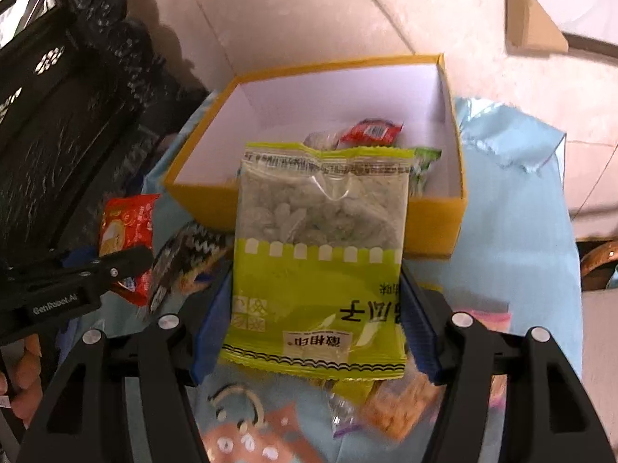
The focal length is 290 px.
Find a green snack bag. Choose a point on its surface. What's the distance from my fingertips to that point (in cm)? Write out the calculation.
Where the fingertips would meet: at (319, 271), depth ≈ 12.9 cm
Green snack bag: at (321, 220), depth ≈ 10.9 cm
Forward = object depth - fingertip depth = 10.9 - 12.9 = -2.0 cm
Right of the fingertips ≈ 0.1 cm
Down from the fingertips ≈ -2.6 cm
Distance = sqrt(forward^2 + right^2 + down^2) = sqrt((-2.0)^2 + 0.1^2 + (-2.6)^2) = 3.3 cm
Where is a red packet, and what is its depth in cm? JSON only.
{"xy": [127, 218], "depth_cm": 17.1}
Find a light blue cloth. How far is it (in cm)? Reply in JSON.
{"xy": [515, 260], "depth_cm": 24.9}
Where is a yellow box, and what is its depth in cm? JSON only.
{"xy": [282, 105], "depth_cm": 45.5}
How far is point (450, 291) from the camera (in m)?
0.258
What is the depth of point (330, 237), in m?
0.107
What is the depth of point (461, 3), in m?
0.289
